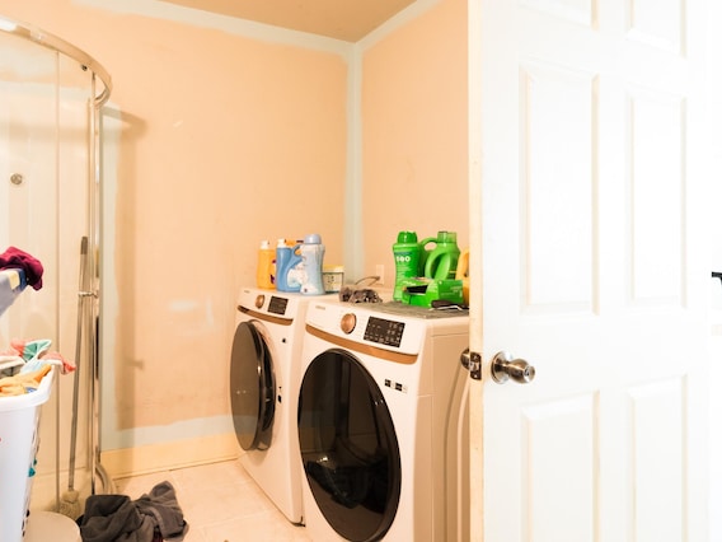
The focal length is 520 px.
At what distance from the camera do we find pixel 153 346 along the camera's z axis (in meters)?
2.62

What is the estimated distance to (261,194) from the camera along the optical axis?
2.87 meters

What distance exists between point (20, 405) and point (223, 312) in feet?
4.93

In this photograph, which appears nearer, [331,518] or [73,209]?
[331,518]

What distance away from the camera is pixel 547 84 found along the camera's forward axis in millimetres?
1127

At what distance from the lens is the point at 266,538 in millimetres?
1980

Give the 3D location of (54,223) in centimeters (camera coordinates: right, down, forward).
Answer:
(-115, -18, 193)

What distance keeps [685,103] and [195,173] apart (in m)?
2.17

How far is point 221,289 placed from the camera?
9.08 ft

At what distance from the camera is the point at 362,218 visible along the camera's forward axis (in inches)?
123

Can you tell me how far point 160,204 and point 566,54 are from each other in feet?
6.83

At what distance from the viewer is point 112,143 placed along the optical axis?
2.52 m

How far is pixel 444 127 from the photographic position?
2.45 meters

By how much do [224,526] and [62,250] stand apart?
125 cm

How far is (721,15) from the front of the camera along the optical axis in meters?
2.55

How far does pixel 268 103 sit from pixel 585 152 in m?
2.08

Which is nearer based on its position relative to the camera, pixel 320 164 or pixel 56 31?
pixel 56 31

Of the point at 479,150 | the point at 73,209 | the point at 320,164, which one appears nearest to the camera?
the point at 479,150

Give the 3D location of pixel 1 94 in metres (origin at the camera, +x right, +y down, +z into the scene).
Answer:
(-1.27, -0.62, 1.82)

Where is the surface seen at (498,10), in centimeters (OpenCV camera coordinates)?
(28, -52, 104)

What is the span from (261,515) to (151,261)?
1326 millimetres

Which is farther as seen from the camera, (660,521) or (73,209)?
(73,209)

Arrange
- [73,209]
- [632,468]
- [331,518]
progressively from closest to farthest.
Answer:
1. [632,468]
2. [331,518]
3. [73,209]
